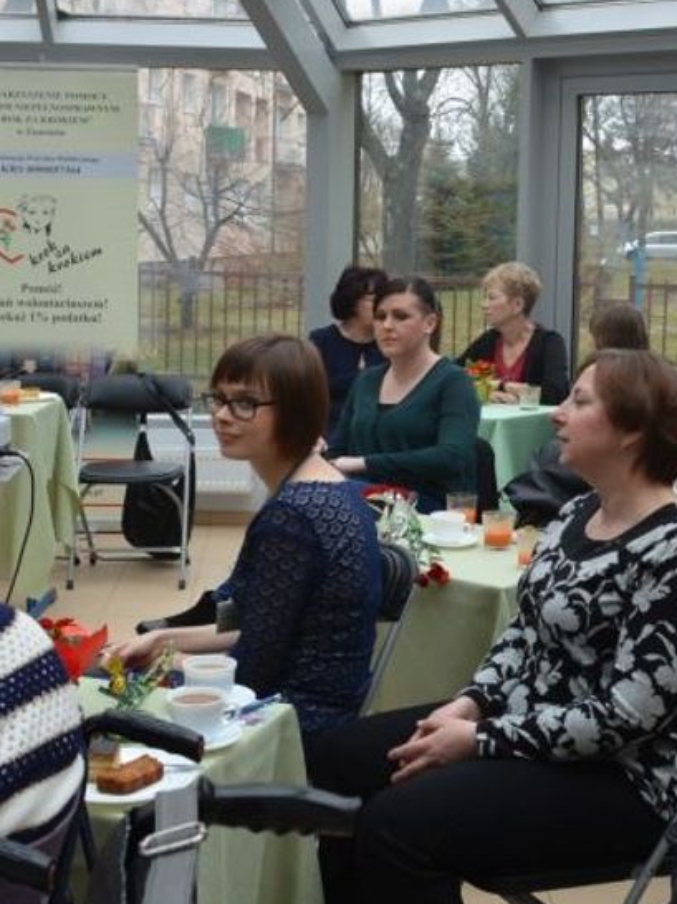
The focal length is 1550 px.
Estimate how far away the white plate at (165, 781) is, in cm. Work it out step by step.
Endpoints: (91, 773), (199, 773)
Physical span ≈ 15.6 cm
Span in the image = 199 - 91 = 108 px
Depth = focal length × physical span / span in the image = 1550 × 15.6 / 108 = 223.9 cm
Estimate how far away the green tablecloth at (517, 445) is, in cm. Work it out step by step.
Endpoints: (500, 403), (500, 489)
Physical span ≈ 32.9 cm
Span in the image = 489 - 403 = 86 px
Depth = focal length × physical span / span in the image = 1550 × 32.9 / 86 = 593.0 cm
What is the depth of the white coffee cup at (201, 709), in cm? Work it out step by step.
Endpoints: (168, 712), (228, 712)
Physical span ≈ 9.1 cm
Span in the image = 228 - 168 = 60 px
Depth = focal length × physical span / span in the image = 1550 × 9.1 / 60 = 235.1 cm
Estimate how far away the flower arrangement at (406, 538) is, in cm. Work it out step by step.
Endpoints: (378, 486), (431, 586)
Physical span ≈ 26.8 cm
Span in the image = √((431 - 378)² + (586 - 486)²) = 113 px
Depth = focal length × physical span / span in the image = 1550 × 26.8 / 113 = 367.6 cm
